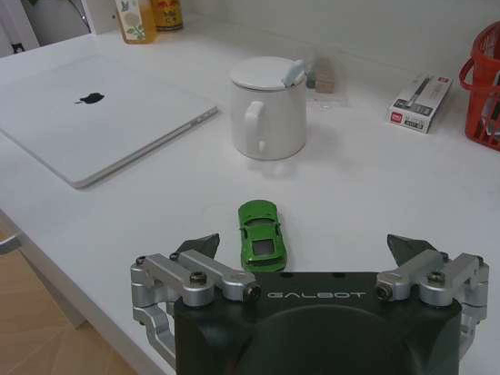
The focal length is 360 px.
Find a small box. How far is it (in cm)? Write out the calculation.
Pixel: (421, 103)
Edges: (402, 91), (437, 109)
Size in pixels = √((437 − 402)² + (109 − 91)²) = 39 px
Physical size ≈ 5.7 cm
Depth = focal length × physical size / size in pixels = 360 × 5.7 / 39 = 52.6 cm
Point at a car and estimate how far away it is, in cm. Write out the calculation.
Pixel: (263, 234)
Edges: (241, 237), (282, 234)
Size in pixels = √((282 − 241)² + (237 − 234)²) = 41 px
Physical size ≈ 3.6 cm
Depth = focal length × physical size / size in pixels = 360 × 3.6 / 41 = 31.6 cm
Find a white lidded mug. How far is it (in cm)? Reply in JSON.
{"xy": [266, 106], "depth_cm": 37.6}
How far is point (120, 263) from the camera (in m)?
0.304
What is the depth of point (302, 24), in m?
0.711
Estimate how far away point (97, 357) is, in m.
0.946
